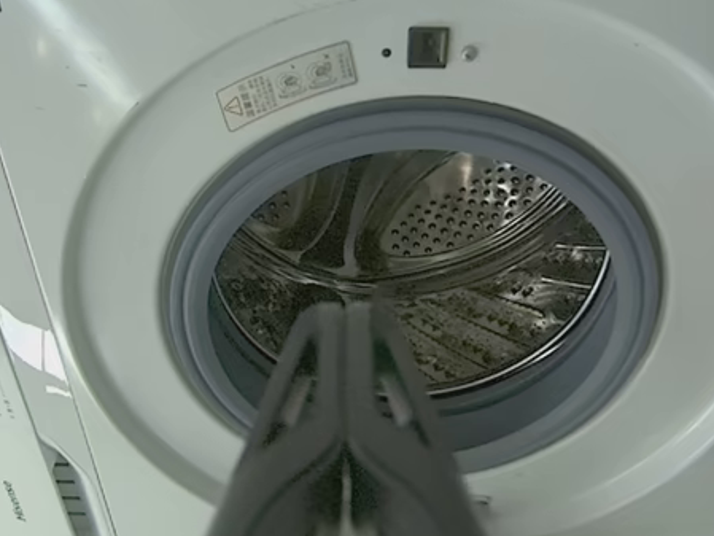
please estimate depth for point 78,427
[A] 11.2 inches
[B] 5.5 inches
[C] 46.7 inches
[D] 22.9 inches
[D] 22.9 inches
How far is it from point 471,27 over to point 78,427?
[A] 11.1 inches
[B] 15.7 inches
[B] 15.7 inches
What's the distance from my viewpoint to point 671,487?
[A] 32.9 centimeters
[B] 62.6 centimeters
[B] 62.6 centimeters
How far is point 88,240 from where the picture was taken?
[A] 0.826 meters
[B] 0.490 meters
[B] 0.490 meters
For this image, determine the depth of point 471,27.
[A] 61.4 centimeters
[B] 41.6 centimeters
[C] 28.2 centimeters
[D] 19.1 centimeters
[B] 41.6 centimeters
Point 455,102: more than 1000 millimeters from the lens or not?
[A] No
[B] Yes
[A] No
